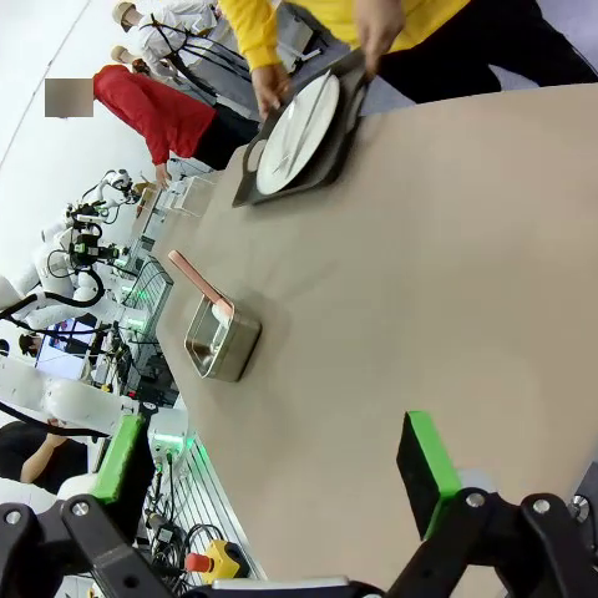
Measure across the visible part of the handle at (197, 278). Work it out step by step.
Physical size: about 11.1 cm
Edges: (170, 251), (219, 301)
Size in the image = sqrt((219 - 170)^2 + (301 - 251)^2) = 70 px
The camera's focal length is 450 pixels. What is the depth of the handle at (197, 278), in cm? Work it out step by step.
Depth = focal length * physical size / size in the image = 450 * 11.1 / 70 = 71.4 cm
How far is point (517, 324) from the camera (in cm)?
32.2
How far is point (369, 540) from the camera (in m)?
0.367
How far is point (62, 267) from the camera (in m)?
1.215
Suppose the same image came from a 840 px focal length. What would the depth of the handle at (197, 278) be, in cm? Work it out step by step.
Depth = focal length * physical size / size in the image = 840 * 11.1 / 70 = 133.2 cm
